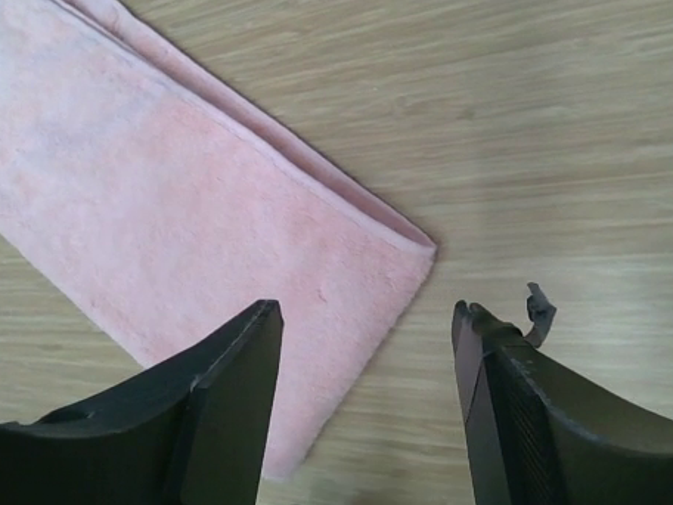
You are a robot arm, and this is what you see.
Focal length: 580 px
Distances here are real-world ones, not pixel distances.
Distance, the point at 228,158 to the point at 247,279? ~2.8 inches
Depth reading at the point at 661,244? ~9.6 inches
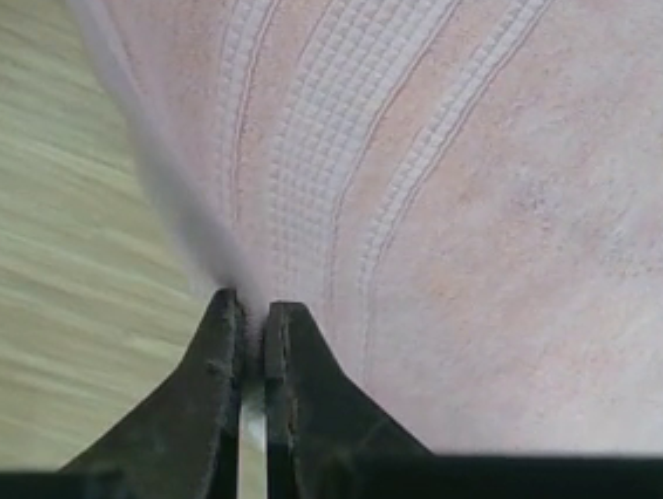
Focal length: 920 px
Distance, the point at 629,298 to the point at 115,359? ~6.7 inches
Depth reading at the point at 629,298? ~12.4 inches
